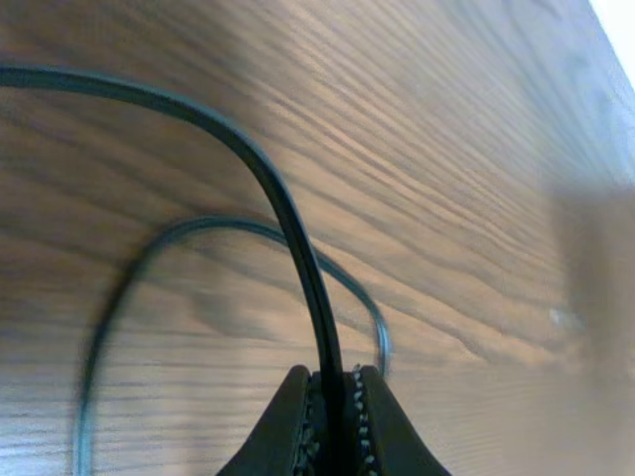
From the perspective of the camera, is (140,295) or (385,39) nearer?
(140,295)

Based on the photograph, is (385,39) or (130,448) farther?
(385,39)

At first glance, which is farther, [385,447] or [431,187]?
[431,187]

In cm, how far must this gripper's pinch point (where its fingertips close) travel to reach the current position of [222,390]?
7.1

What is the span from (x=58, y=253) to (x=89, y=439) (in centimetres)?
5.4

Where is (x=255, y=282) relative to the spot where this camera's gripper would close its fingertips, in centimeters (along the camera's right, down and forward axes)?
(-2.6, -1.7, 6.6)

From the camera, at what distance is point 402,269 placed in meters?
0.22

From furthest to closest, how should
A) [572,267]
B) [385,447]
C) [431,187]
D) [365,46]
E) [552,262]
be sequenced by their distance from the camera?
[572,267]
[552,262]
[431,187]
[365,46]
[385,447]

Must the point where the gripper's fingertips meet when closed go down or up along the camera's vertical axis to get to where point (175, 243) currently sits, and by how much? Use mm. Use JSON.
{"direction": "up", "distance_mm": 32}

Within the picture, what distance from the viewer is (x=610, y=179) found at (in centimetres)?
44.6

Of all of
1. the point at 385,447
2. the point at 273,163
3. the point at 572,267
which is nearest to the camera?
the point at 385,447

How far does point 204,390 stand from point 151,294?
3.9 cm

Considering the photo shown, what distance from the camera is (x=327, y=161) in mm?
182

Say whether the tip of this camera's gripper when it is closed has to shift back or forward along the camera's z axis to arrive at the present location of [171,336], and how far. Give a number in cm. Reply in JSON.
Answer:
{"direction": "forward", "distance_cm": 4.5}

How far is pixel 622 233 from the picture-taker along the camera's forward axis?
482mm

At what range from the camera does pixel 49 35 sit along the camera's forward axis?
11.7cm

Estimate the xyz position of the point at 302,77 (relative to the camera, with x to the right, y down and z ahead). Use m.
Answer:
(-0.006, -0.064, 0.172)

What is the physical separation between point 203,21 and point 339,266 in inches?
4.20

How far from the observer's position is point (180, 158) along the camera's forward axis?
141 millimetres

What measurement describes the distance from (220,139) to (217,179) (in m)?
0.01

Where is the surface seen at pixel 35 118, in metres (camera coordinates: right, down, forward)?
(-0.074, -0.031, 0.115)

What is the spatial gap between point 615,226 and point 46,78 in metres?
0.54

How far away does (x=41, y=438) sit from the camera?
0.388 feet

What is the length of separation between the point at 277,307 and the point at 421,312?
3.72 inches

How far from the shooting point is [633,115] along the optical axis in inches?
19.68

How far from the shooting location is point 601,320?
43.7cm

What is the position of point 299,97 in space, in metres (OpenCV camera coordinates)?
(-0.007, -0.056, 0.172)
